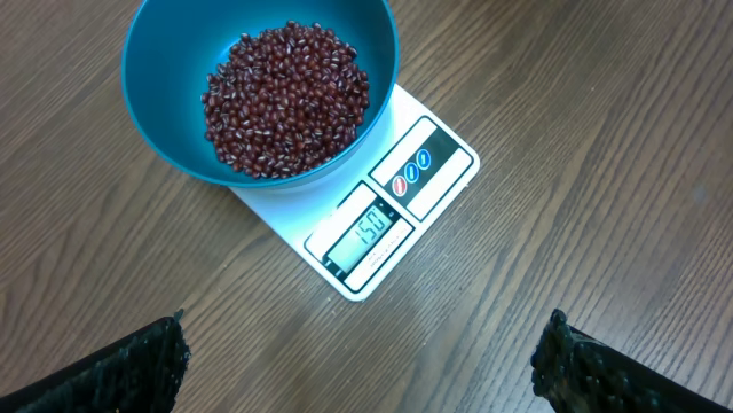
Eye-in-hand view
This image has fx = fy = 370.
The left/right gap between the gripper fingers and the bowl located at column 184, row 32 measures 12.8 cm left.
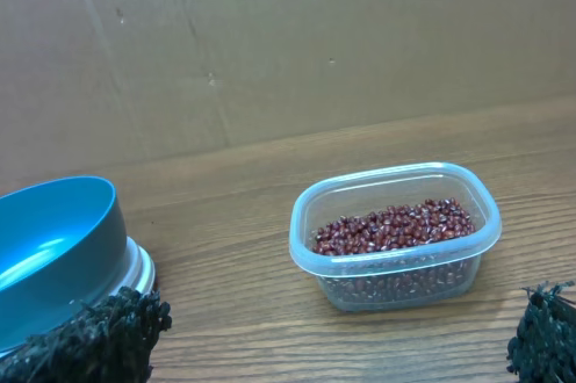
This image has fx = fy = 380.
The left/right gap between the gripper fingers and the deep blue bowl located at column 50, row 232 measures 29.3 cm left.
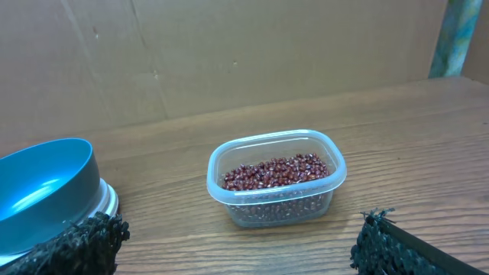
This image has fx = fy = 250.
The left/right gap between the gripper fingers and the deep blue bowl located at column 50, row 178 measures 29.3 cm left.
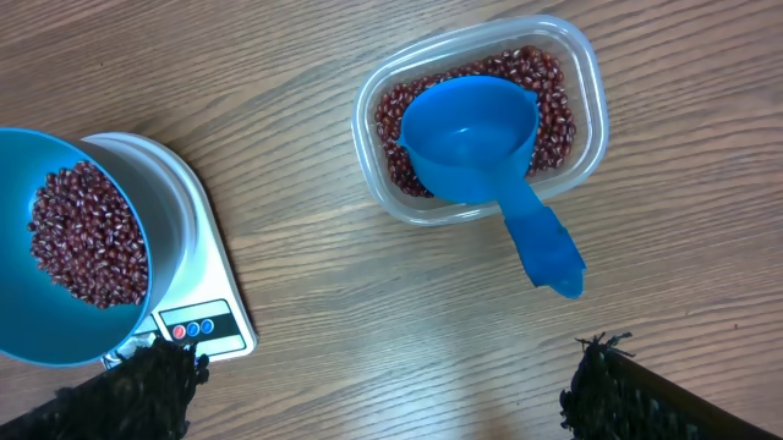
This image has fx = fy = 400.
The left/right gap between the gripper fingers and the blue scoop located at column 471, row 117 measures 6.0 cm right.
